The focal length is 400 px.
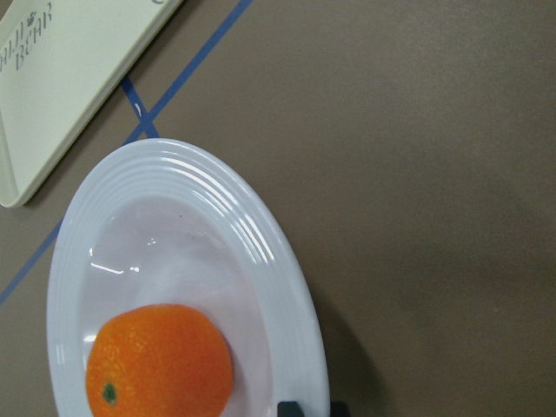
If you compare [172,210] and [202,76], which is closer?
[172,210]

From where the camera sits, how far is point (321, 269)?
21.3 cm

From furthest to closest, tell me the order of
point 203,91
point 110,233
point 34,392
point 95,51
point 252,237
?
point 95,51
point 34,392
point 203,91
point 110,233
point 252,237

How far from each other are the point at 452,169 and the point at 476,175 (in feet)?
0.04

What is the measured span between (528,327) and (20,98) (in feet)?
1.69

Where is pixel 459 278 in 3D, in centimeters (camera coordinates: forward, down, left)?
(17.7, 3.1, -7.9)

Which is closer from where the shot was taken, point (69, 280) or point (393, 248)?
point (393, 248)

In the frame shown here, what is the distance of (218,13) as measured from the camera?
0.969 feet

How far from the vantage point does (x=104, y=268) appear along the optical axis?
9.04 inches

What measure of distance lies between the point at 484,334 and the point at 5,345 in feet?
1.34

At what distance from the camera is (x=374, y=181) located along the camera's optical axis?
20.7 centimetres

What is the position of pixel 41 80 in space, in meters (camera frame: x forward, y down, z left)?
(0.430, -0.136, 0.255)

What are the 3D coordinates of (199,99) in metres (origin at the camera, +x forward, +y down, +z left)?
(0.289, -0.078, 0.057)

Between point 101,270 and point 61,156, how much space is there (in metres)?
0.19

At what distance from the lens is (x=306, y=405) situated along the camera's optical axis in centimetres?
13.7

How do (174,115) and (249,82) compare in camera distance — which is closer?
(249,82)

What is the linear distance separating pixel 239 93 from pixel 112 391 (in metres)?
0.19

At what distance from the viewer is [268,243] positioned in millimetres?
148

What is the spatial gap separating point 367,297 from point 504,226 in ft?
0.23

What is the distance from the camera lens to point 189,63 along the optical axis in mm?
302

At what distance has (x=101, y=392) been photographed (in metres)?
0.17

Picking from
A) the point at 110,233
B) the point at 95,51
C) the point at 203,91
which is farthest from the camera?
the point at 95,51

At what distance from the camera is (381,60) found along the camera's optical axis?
0.22 meters
